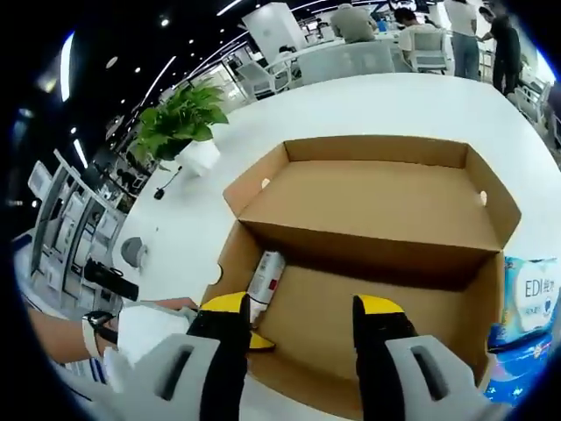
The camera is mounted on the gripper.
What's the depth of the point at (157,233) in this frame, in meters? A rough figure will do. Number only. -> 0.55
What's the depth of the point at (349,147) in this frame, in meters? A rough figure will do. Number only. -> 0.26
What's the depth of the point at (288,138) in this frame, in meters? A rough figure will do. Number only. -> 0.50
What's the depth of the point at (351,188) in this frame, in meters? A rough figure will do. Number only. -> 0.22
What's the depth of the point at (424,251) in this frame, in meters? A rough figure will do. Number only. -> 0.14
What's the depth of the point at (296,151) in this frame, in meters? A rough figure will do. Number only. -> 0.31
